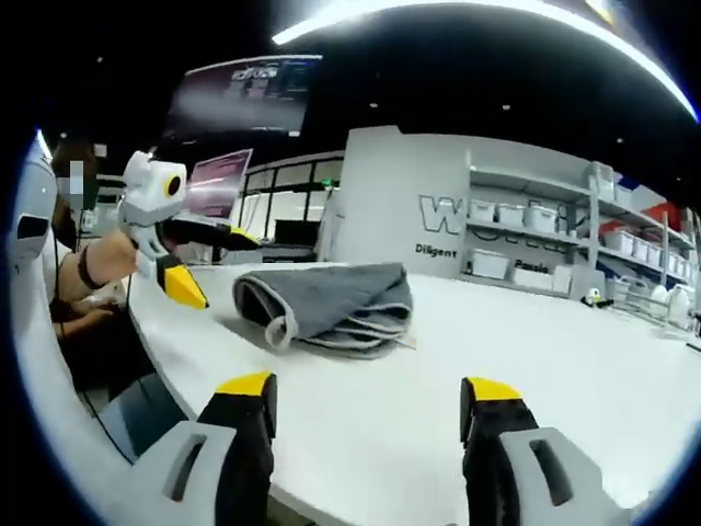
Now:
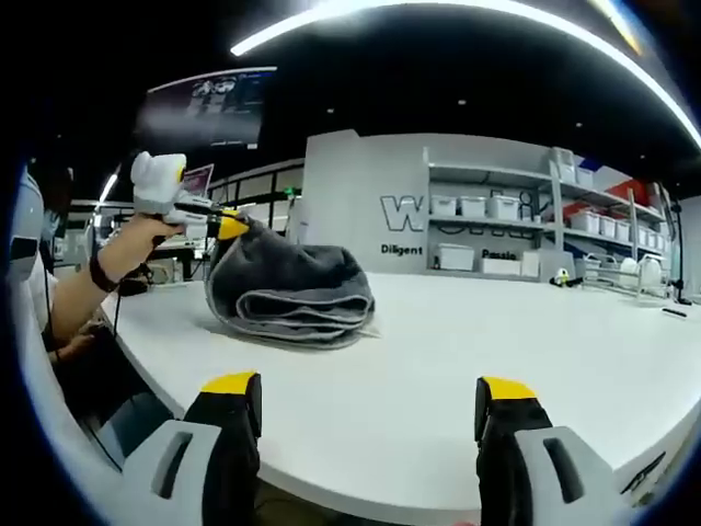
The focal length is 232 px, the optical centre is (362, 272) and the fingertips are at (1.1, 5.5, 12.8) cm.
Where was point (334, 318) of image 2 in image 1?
[373, 326]
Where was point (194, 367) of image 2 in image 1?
[210, 364]
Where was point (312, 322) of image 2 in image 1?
[349, 328]
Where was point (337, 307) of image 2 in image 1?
[377, 314]
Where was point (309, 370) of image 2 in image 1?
[337, 378]
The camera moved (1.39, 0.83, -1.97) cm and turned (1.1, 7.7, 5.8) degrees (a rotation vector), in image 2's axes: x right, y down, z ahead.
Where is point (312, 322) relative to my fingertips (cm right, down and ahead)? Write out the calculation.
In image 1: (349, 328)
Lens distortion: too large to triangulate
Depth by eye ≈ 27.0 cm
Right of the camera ≈ -6.0 cm
Down from the camera ≈ 6.0 cm
From the fingertips = (right, down, depth) - fingertips = (-6.0, 6.0, 27.0) - (1.1, 5.5, 12.8) = (-7.1, 0.5, 14.2) cm
Between the fingers? no
